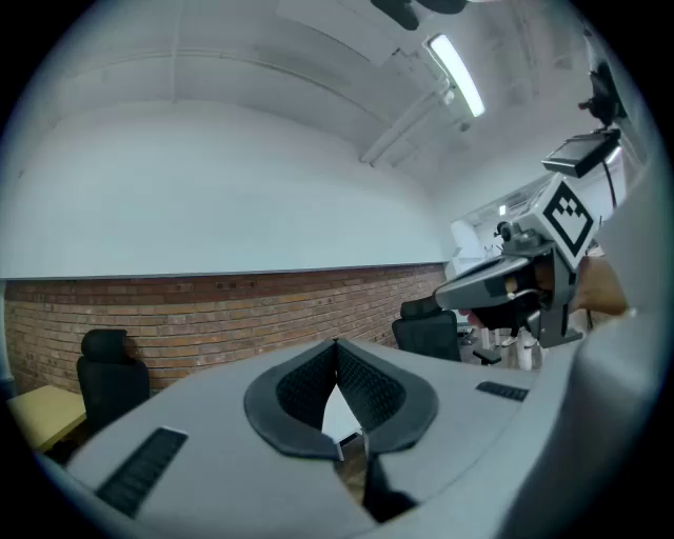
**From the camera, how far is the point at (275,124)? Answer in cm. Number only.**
115.7

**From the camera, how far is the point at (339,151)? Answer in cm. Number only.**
157.8

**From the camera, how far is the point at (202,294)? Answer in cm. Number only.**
74.4

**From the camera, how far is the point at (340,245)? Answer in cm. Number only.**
121.3

